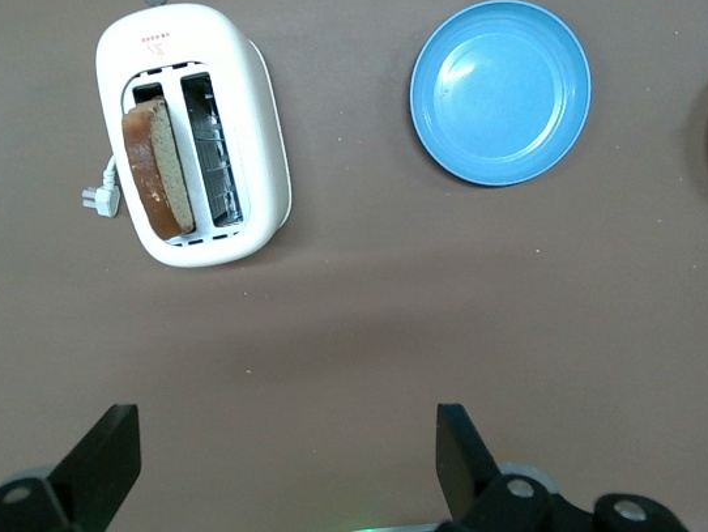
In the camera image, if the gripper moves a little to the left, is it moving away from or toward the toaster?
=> toward
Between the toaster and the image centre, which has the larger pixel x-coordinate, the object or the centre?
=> the centre
